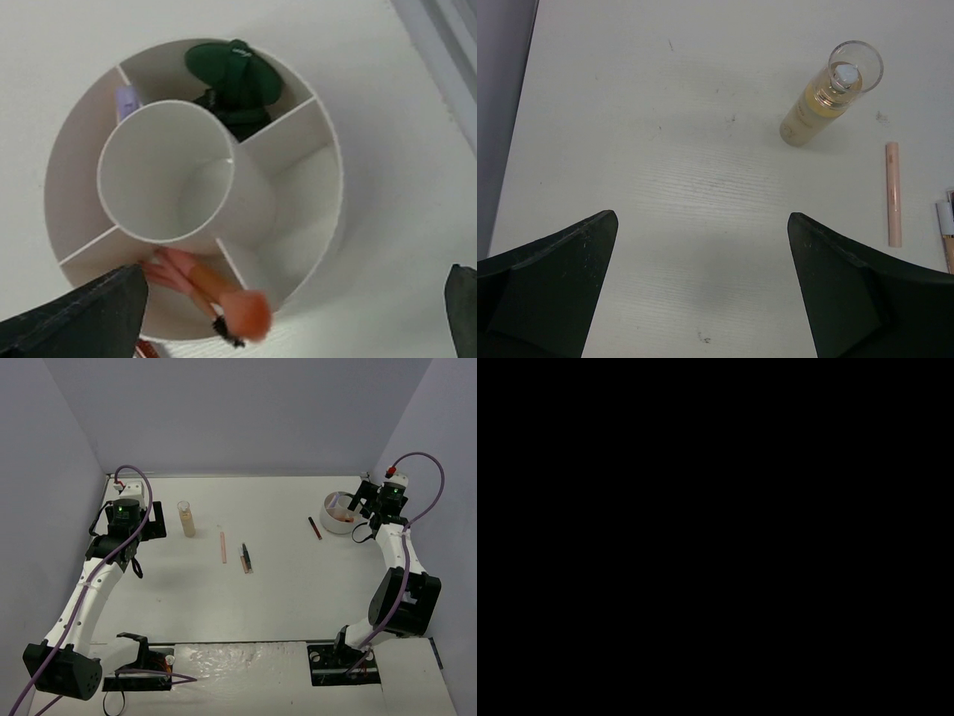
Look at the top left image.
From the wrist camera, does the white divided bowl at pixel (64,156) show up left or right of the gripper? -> Easy: left.
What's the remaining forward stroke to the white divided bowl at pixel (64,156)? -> 10.0 centimeters forward.
